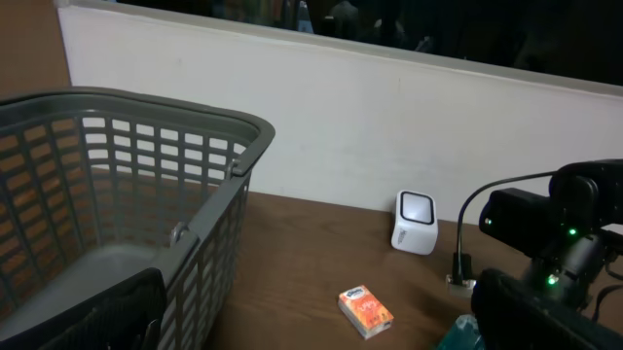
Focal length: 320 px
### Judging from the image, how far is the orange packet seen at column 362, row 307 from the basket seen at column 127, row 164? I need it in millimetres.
410 millimetres.

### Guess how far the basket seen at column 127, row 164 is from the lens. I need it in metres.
0.450 metres.

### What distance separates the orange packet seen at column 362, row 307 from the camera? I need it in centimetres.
48.8 centimetres.

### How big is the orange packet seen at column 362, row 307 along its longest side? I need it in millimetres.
77 millimetres.

